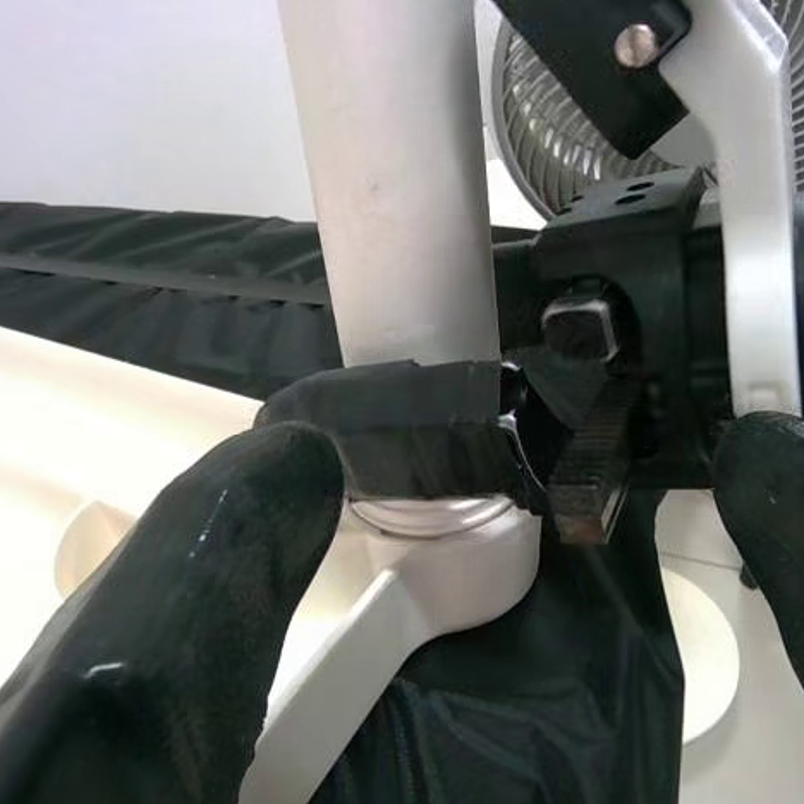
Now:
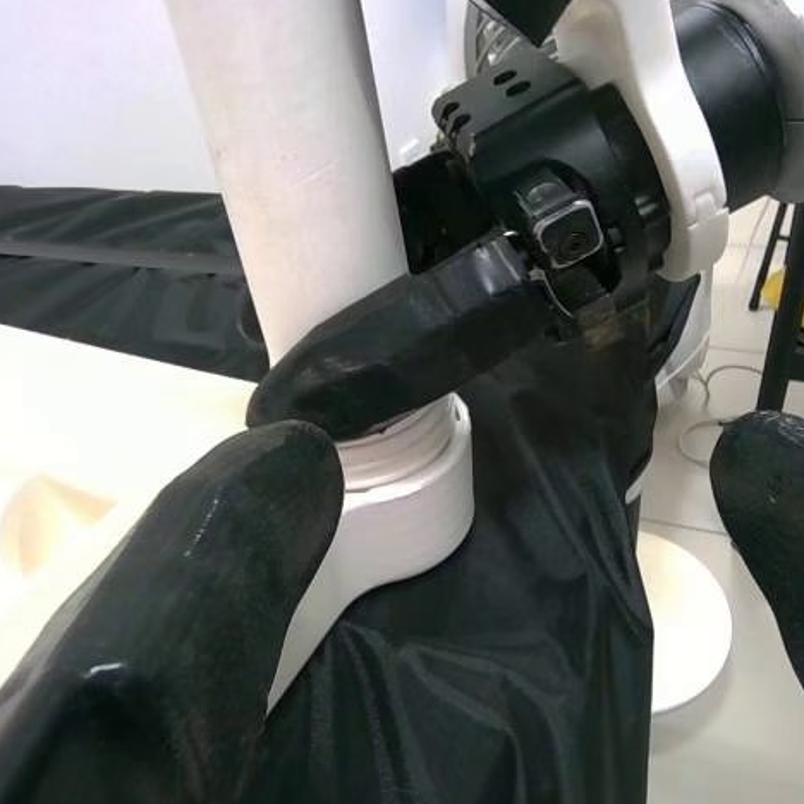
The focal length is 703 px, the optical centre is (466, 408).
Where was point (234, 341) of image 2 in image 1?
[258, 365]
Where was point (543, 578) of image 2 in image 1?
[573, 621]
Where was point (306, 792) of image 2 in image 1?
out of view
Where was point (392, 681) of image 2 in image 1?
[419, 726]
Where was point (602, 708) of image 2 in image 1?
[634, 761]
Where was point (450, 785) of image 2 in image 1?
out of view
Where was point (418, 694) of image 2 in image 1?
[446, 742]
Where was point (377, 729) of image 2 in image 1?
[404, 777]
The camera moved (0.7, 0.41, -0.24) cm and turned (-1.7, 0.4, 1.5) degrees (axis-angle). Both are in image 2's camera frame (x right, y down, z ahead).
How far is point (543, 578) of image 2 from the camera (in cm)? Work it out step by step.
Same point in image 1: (573, 621)
Lens distortion: small
Corrected for the turn = (573, 621) rotated by (1.7, -0.4, -1.5) degrees = (572, 595)
Parallax in x = 572 - 543 = 29 px
Pixels from centre = 572 - 466 = 106 px
Depth = (focal length * move right - pixels from centre * move ahead) / parallax = (703 * 0.7 - 106 * (-0.24)) / 29 = (492.1 - (-25.44)) / 29 = 517.54 / 29 = 17.8 cm
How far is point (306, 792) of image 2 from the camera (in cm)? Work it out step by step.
Same point in image 1: out of view, so can't triangulate
Estimated depth ~ 14.3 cm
